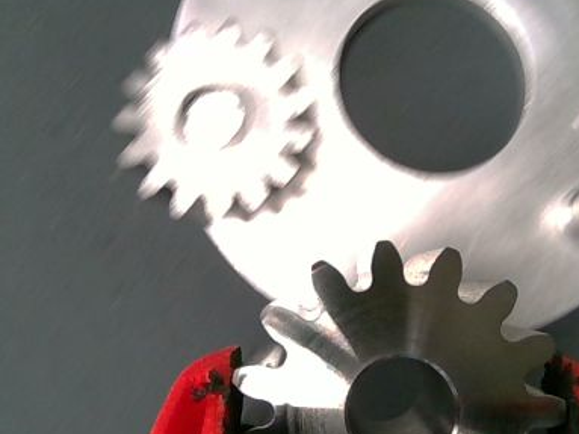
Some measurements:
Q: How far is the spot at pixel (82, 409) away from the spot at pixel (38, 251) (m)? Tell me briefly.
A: Looks like 0.044m.
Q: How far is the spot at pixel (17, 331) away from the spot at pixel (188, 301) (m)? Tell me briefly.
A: Looks like 0.047m.
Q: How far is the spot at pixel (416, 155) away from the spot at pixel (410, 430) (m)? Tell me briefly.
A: Looks like 0.091m.
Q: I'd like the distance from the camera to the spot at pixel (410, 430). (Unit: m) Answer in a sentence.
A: Its depth is about 0.082m.
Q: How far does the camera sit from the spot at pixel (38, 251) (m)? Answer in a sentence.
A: I'd say 0.166m.
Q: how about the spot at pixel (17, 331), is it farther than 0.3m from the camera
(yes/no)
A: No.
